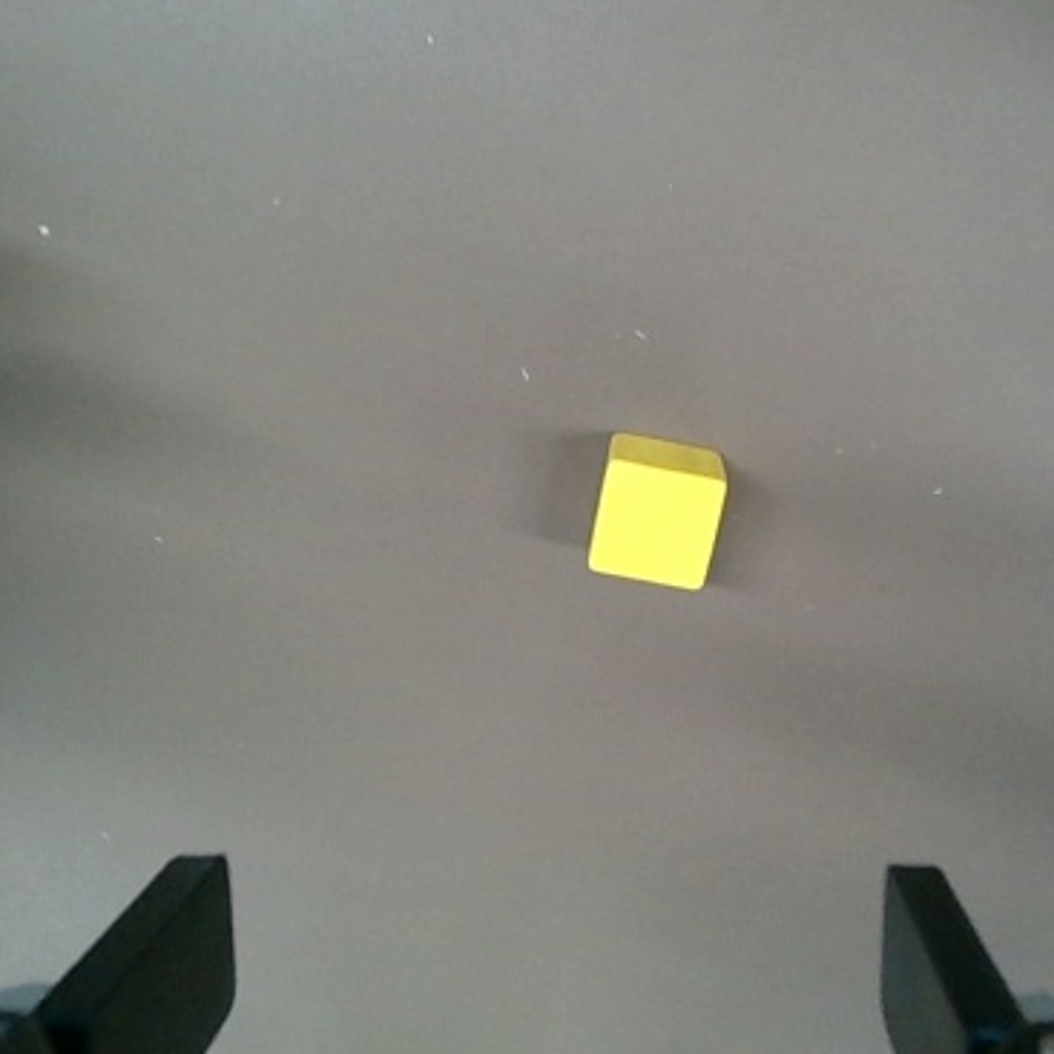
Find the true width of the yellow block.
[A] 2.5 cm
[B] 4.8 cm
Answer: [B] 4.8 cm
